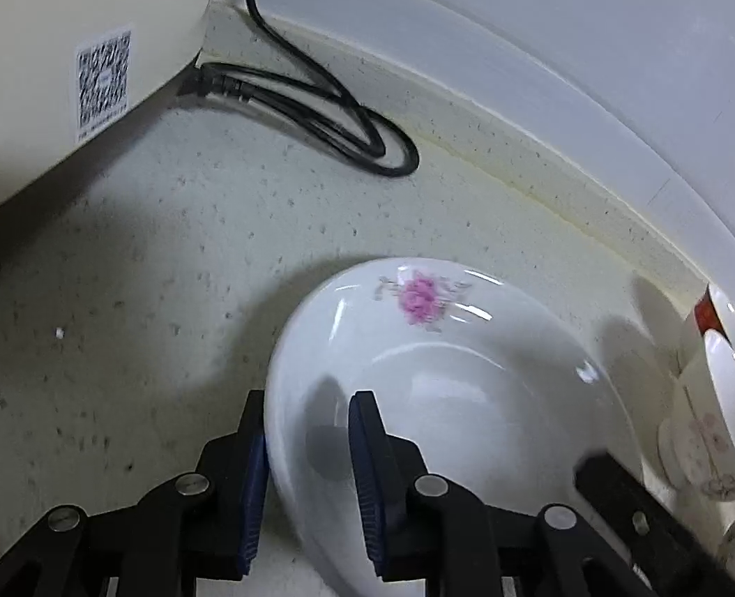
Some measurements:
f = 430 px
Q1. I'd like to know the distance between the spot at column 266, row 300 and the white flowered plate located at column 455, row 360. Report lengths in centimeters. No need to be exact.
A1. 7 cm

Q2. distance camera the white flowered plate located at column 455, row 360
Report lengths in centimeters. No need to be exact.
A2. 16 cm

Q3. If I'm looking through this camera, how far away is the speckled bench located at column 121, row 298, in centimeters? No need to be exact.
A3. 13 cm

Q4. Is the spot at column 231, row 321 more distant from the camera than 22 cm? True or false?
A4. false

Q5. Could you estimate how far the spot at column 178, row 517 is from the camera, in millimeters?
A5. 61 mm

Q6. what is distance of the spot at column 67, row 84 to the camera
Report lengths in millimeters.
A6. 82 mm

